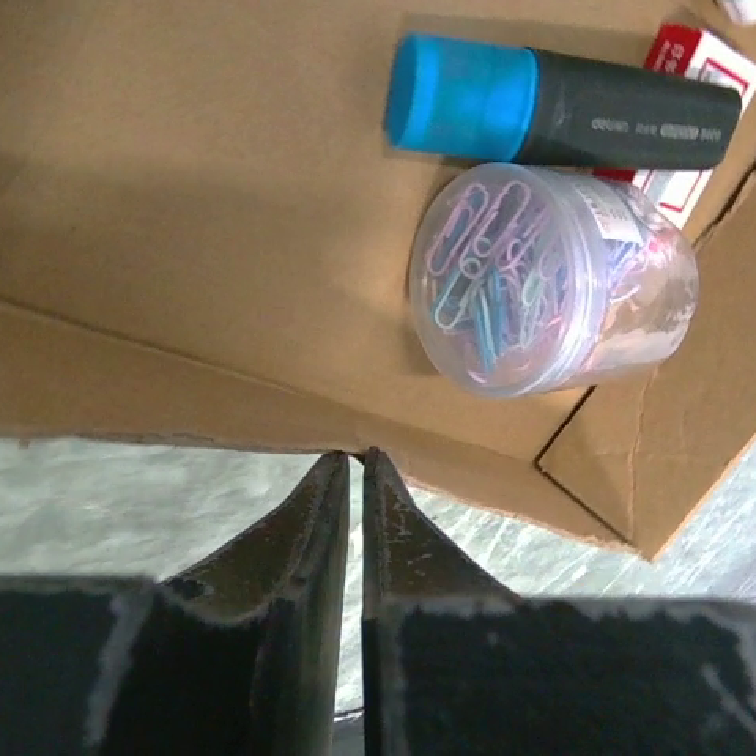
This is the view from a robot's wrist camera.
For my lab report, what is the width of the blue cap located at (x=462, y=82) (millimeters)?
It's about 34 mm across.
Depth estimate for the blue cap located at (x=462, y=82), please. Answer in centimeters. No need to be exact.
About 15 cm from the camera.
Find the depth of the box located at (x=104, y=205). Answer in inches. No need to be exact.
Depth: 6 in.
